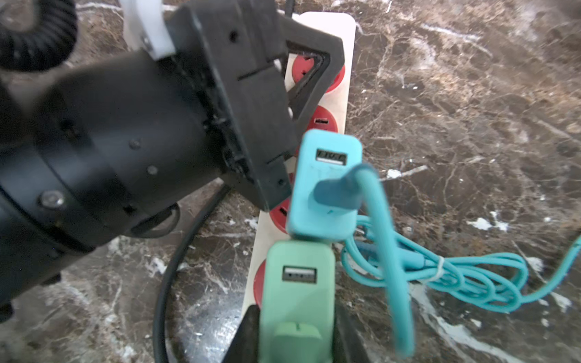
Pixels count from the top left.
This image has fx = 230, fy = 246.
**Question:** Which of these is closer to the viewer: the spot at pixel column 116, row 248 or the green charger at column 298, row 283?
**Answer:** The green charger at column 298, row 283.

